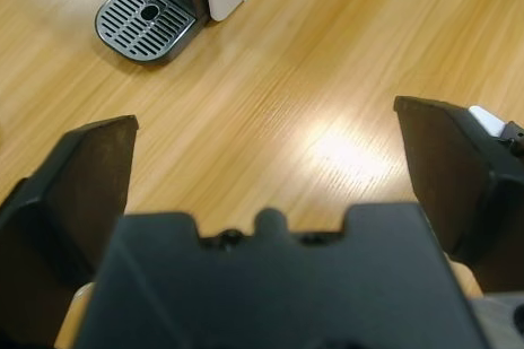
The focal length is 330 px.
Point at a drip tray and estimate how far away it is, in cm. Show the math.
Location: (142, 24)
Endpoints: (106, 1), (179, 48)
Apparent size = √((179 - 106)² + (48 - 1)²) = 87 px
Actual size ≈ 8.8 cm
Depth = focal length × actual size / apparent size = 330 × 8.8 / 87 = 33.4 cm
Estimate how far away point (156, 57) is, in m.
0.330
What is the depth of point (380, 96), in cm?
36.2
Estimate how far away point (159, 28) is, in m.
0.338
